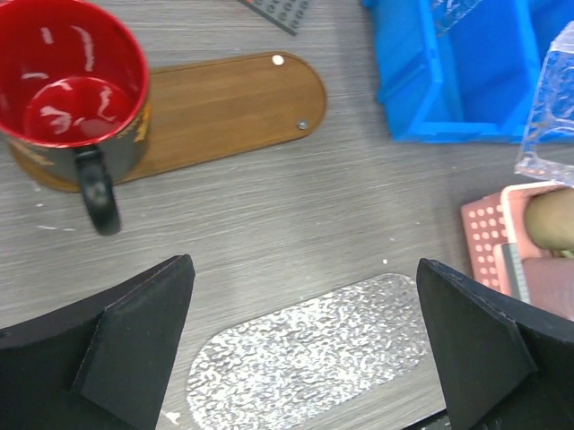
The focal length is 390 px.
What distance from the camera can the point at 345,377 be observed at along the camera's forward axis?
0.42 m

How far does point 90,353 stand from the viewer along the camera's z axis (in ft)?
0.27

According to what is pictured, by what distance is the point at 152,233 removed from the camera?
15.18 inches

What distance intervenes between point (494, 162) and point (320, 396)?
40.2 centimetres

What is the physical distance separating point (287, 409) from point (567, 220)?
1.362 feet

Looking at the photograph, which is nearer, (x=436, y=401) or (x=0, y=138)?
(x=0, y=138)

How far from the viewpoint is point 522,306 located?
0.295 feet

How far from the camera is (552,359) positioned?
0.208 feet

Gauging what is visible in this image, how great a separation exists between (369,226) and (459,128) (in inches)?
6.37

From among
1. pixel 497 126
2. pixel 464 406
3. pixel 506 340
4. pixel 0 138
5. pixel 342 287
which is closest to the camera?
pixel 506 340

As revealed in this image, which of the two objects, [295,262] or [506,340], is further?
[295,262]

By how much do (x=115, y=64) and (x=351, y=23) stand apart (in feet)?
1.04

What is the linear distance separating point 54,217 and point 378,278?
340 millimetres

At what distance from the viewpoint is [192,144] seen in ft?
1.27

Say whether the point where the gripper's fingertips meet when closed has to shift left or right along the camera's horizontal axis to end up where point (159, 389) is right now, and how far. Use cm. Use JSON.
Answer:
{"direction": "left", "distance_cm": 4.5}

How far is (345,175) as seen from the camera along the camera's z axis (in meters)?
0.46

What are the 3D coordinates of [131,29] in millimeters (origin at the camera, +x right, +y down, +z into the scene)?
(-161, -193, 410)

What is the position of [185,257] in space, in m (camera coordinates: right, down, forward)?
(-0.037, 0.016, 0.143)

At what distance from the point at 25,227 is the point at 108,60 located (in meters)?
0.17

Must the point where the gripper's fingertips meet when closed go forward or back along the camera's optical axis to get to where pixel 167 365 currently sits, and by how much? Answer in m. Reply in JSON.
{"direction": "back", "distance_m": 0.023}

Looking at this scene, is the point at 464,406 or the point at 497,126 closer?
the point at 464,406

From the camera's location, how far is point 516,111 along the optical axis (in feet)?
1.50

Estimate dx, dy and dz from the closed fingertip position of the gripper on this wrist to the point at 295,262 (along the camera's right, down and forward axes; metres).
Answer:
(0.004, 0.034, 0.277)

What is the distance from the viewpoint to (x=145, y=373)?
109 mm

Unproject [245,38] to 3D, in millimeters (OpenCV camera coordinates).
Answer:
(-47, -205, 450)

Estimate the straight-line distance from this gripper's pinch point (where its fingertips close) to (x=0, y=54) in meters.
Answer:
0.26

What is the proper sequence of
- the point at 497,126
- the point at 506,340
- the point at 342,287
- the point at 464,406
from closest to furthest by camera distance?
the point at 506,340 → the point at 464,406 → the point at 342,287 → the point at 497,126
